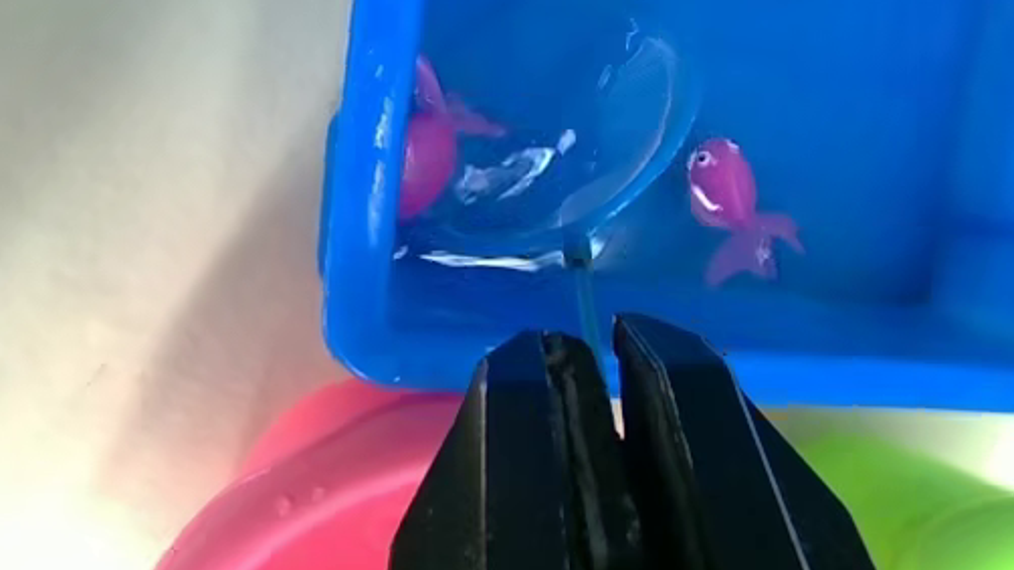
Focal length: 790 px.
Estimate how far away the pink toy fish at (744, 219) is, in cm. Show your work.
Real size ≈ 3.5 cm
Edge pixels: (728, 139), (756, 274)
Size in pixels = √((756 - 728)² + (274 - 139)²) = 138 px
Depth = focal length · real size / size in pixels = 790 · 3.5 / 138 = 20.0 cm
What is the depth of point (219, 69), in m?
0.185
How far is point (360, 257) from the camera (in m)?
0.131
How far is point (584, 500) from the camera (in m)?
0.066
